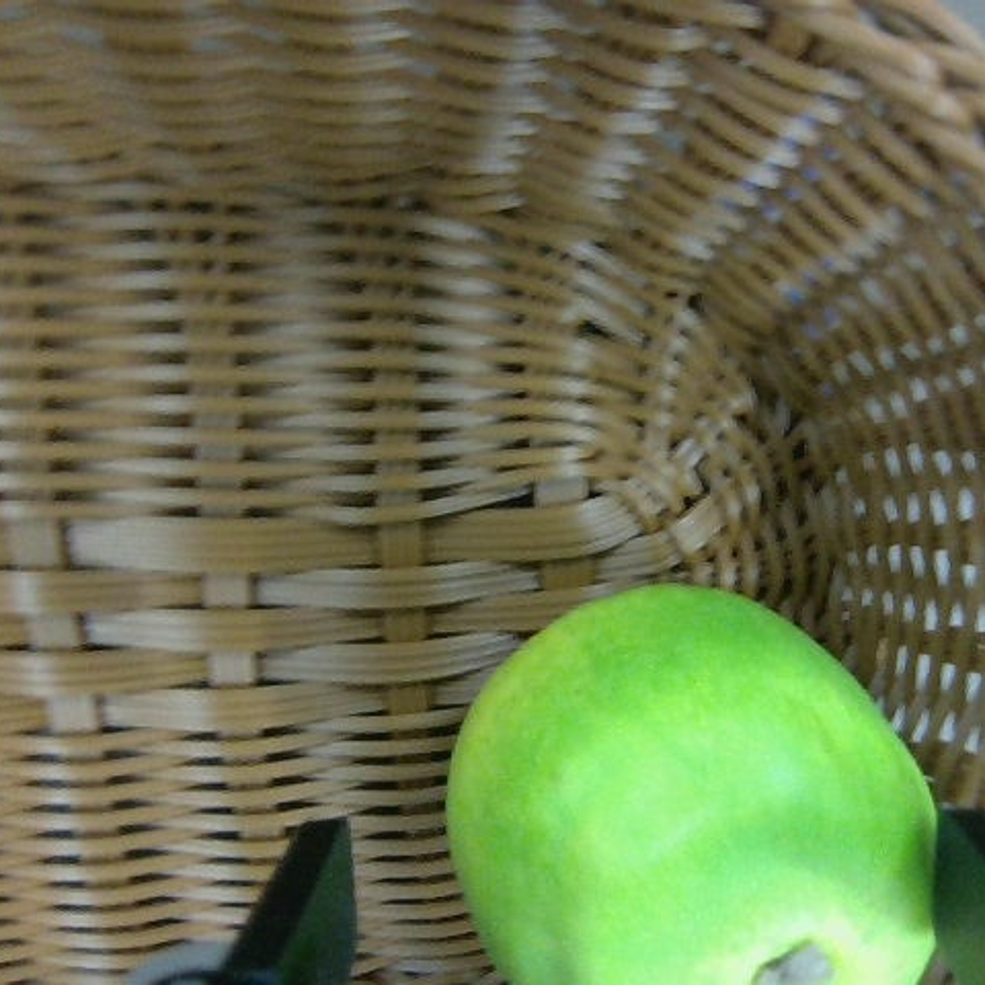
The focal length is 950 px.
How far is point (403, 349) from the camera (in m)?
0.19
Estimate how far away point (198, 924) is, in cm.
20.2
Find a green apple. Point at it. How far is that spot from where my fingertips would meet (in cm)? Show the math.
Where the fingertips would meet: at (637, 838), depth ≈ 16.0 cm
Green apple: at (688, 805), depth ≈ 14.2 cm
Forward = object depth - fingertip depth = 14.2 - 16.0 = -1.8 cm
Right of the fingertips ≈ 0.6 cm
Down from the fingertips ≈ -1.2 cm
Straight-line distance = sqrt(forward^2 + right^2 + down^2) = sqrt((-1.8)^2 + 0.6^2 + (-1.2)^2) = 2.2 cm
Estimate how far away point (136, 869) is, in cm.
19.6
